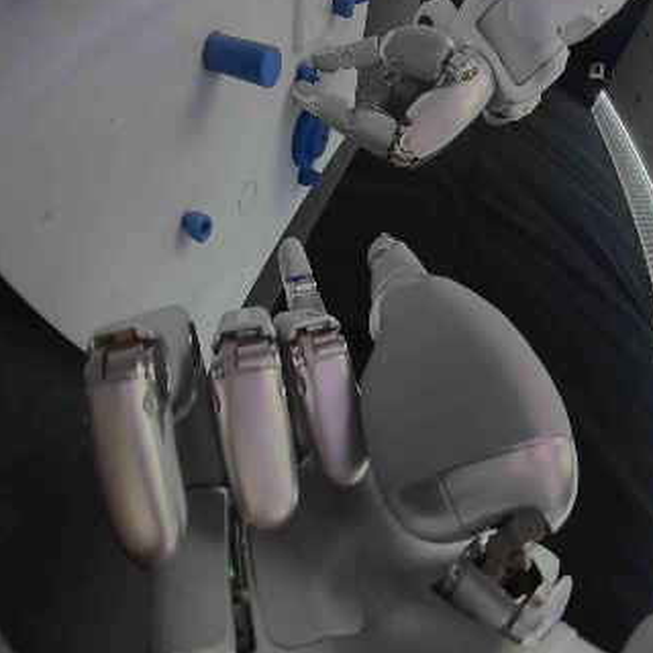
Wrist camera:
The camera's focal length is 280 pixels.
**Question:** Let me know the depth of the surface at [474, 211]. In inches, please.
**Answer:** 34.6 in

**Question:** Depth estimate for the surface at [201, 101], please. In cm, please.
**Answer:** 11.7 cm

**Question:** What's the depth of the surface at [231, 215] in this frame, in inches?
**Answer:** 7.7 in

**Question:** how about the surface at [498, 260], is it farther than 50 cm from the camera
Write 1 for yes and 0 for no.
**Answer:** 1

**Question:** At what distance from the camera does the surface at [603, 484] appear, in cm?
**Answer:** 53.2 cm

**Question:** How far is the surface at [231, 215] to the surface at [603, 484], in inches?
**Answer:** 43.1 in

